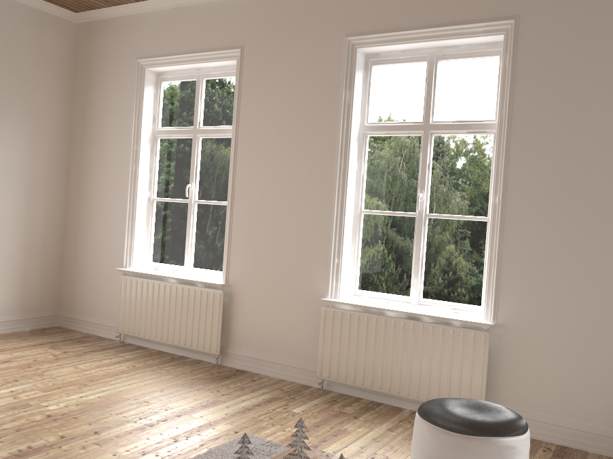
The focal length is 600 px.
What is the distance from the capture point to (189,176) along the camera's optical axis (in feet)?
17.9

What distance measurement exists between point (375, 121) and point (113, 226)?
2715 mm

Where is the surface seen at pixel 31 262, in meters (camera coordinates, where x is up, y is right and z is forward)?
(-0.32, -2.62, 5.75)

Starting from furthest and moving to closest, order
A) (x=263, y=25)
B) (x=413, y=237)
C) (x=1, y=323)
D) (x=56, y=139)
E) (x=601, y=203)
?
(x=56, y=139) → (x=1, y=323) → (x=263, y=25) → (x=413, y=237) → (x=601, y=203)

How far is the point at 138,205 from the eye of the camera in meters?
5.57

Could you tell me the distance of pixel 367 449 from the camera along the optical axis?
3.33 metres

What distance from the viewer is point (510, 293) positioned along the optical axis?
3.78 m

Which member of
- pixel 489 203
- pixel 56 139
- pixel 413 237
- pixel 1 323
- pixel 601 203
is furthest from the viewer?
pixel 56 139

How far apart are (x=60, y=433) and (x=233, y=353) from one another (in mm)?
1781

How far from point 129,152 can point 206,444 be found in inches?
125

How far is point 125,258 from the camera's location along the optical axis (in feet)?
18.3

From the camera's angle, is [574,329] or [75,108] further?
[75,108]

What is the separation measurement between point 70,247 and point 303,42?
3.13 m

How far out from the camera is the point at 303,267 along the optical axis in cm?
457

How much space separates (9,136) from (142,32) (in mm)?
1534

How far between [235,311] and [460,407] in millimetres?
2462

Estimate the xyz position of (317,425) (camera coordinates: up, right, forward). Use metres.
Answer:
(-1.19, 0.07, 3.65)

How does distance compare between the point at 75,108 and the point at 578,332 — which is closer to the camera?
the point at 578,332

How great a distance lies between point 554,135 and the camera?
365 centimetres

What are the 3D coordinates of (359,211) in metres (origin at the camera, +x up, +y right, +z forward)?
(0.13, 0.40, 4.54)

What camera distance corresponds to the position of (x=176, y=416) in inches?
143

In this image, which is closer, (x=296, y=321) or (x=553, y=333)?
(x=553, y=333)

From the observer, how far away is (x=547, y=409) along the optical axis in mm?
3650
